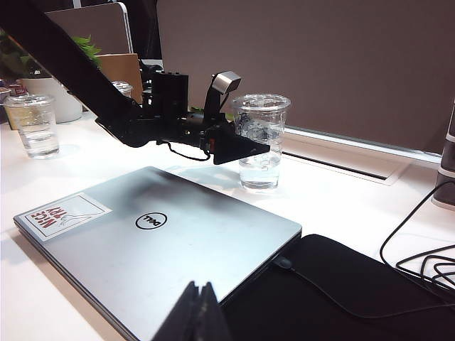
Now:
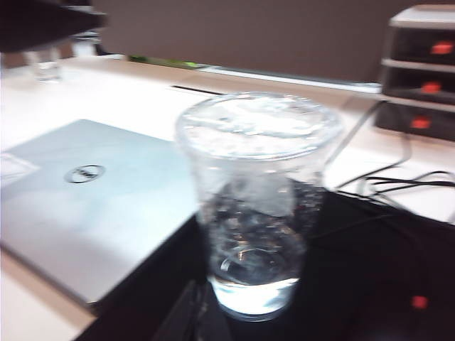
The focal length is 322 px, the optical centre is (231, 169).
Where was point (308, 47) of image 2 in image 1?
[367, 113]
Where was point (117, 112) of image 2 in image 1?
[179, 161]
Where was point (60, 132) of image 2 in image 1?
[130, 177]
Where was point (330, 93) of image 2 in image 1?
[387, 159]
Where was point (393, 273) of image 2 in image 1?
out of view
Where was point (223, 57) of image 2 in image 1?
hidden
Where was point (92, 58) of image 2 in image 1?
hidden
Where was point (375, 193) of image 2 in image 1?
[438, 275]
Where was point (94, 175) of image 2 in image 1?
[158, 223]
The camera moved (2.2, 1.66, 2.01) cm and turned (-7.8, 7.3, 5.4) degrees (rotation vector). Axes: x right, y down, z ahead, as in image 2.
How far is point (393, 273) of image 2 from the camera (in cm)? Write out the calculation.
Same point in image 1: out of view, so can't triangulate
Estimated depth ≈ 26.0 cm
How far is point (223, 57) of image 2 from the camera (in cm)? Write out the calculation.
Same point in image 1: hidden, so can't triangulate
Estimated depth ≈ 79.0 cm
